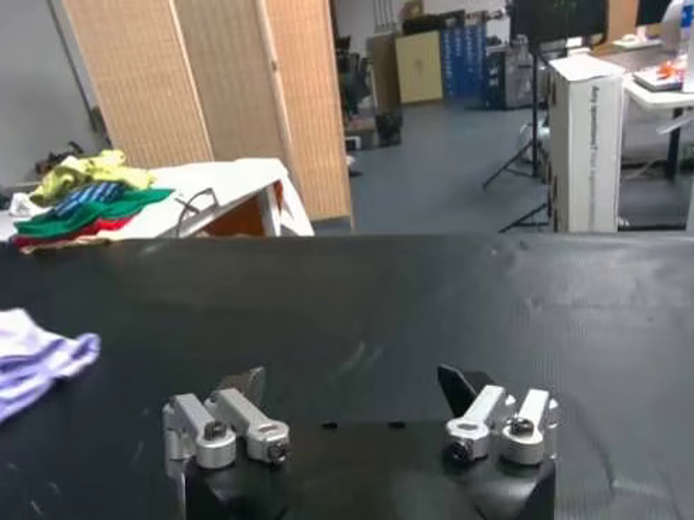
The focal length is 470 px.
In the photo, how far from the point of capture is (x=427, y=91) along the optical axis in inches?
285.78

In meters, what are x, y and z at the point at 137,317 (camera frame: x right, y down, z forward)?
(-0.252, 0.069, 0.548)

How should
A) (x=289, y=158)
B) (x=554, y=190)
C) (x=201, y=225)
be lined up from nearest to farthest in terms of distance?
(x=201, y=225)
(x=554, y=190)
(x=289, y=158)

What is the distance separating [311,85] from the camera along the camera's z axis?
2514mm

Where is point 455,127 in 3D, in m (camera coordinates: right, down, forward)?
(1.193, -1.454, 5.189)

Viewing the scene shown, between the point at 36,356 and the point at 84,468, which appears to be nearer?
the point at 84,468

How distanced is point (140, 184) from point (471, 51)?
23.110ft

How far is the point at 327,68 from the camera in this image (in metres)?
2.532

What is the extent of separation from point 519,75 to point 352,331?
597.2 cm

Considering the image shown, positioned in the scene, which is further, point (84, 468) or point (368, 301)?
point (368, 301)

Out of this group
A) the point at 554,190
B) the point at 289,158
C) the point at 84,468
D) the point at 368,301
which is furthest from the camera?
the point at 289,158

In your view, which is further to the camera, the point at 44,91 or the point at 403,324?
the point at 44,91

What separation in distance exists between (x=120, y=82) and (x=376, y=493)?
2598mm

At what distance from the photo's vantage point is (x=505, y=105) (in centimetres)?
581.8

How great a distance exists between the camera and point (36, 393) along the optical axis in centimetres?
42.8

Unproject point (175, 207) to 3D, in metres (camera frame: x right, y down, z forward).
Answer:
(-0.377, -0.116, 1.010)

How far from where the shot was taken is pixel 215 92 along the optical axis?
7.662 feet

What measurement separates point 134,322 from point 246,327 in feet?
0.501

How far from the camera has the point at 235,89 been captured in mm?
2279

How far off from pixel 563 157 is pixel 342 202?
1.733 metres

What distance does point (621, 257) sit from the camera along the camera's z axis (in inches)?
19.01

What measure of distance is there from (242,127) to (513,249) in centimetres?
206.8

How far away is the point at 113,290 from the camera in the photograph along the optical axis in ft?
2.093
